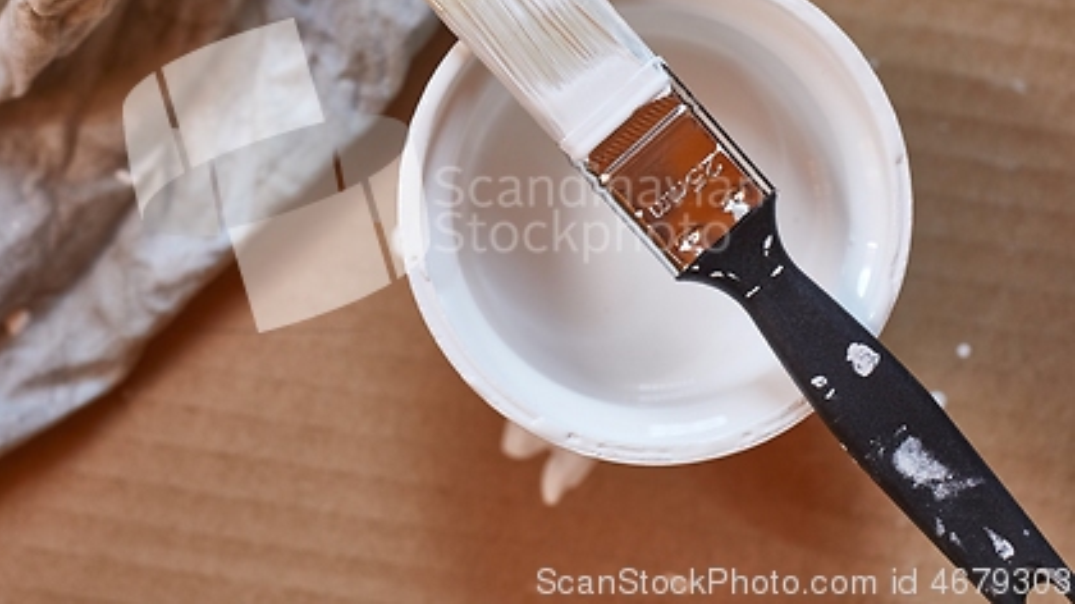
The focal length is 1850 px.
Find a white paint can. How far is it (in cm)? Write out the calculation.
Location: (607, 290)
Endpoints: (459, 372), (863, 60)
Size in the image = √((863 - 459)² + (372 - 60)²) = 510 px
True size ≈ 11.3 cm
Distance from the camera = focal length × true size / size in the image = 1850 × 11.3 / 510 = 41.0 cm
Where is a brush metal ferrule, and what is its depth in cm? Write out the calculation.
Location: (676, 177)
Endpoints: (623, 124), (728, 231)
Size in the image = √((728 - 623)² + (231 - 124)²) = 150 px
True size ≈ 3.0 cm
Distance from the camera = focal length × true size / size in the image = 1850 × 3.0 / 150 = 37.0 cm
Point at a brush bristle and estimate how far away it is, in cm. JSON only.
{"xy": [536, 19], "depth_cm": 37.7}
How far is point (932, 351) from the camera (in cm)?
45.0
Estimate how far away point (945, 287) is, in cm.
45.1
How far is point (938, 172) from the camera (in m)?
0.452
